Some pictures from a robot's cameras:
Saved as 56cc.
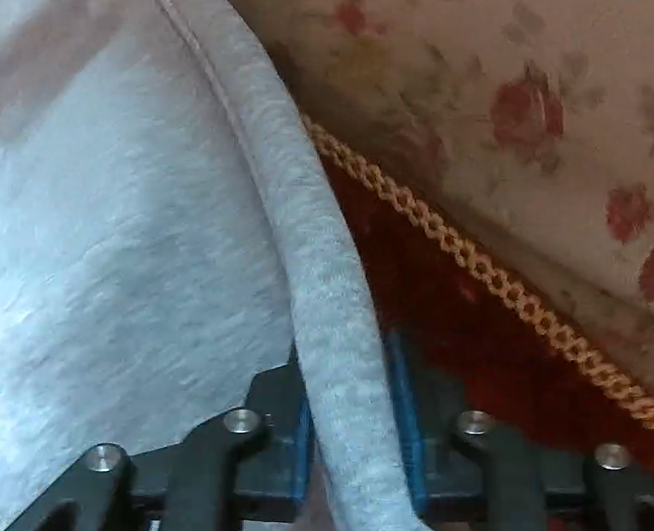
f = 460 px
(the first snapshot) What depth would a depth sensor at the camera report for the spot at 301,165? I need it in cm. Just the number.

11.2

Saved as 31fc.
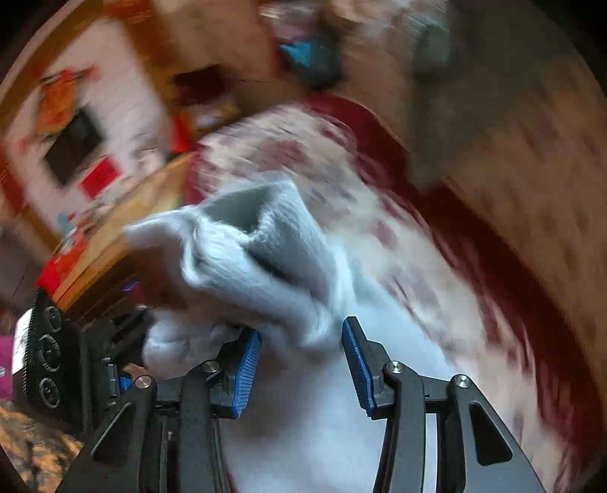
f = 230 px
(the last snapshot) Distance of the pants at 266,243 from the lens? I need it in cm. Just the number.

9.4

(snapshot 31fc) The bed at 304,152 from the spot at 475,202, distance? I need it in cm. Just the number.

35.7

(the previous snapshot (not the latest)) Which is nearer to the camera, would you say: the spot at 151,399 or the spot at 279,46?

spot at 151,399

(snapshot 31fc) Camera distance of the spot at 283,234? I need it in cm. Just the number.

9.5

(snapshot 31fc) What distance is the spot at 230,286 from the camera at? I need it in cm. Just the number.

8.8

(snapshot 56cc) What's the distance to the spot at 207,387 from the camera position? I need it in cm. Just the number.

12.8

